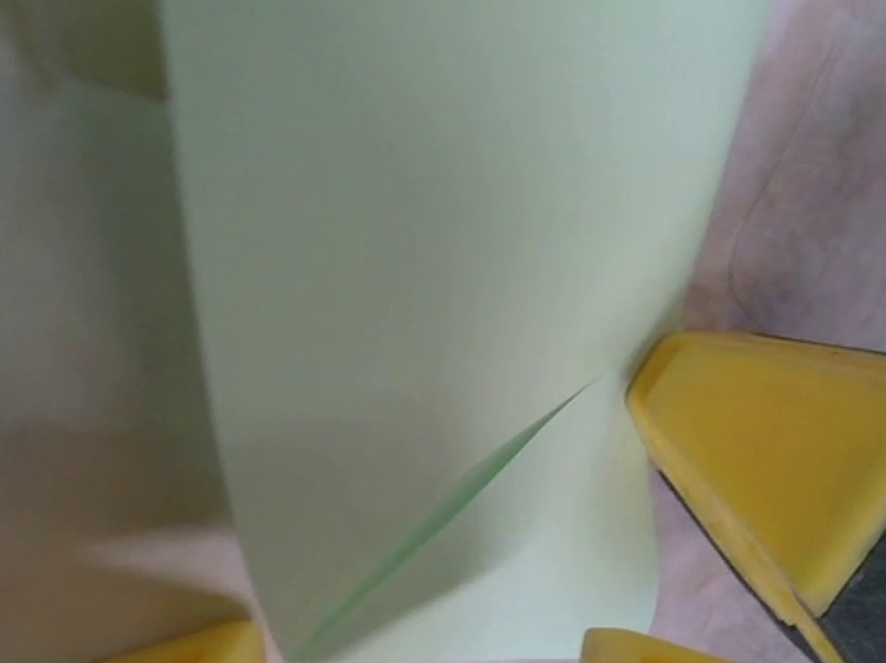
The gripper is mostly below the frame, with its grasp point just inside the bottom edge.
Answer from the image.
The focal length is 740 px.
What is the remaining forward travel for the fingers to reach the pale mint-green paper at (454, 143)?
Around 16 mm forward.
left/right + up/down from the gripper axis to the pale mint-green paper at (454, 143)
Go 3 mm right and 61 mm up.
